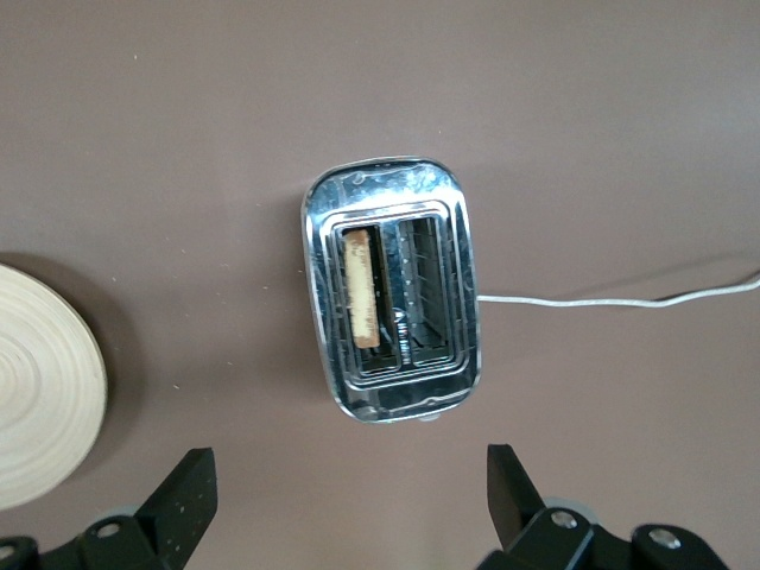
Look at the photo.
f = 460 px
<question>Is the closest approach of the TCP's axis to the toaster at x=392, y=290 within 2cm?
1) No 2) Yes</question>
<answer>1</answer>
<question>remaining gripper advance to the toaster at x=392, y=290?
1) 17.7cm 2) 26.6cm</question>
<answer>2</answer>
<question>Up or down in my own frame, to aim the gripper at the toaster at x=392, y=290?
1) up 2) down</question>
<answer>1</answer>
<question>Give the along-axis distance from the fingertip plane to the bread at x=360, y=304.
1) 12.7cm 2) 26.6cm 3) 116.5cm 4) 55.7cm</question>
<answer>2</answer>
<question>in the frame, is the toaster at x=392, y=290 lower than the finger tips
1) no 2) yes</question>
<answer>1</answer>
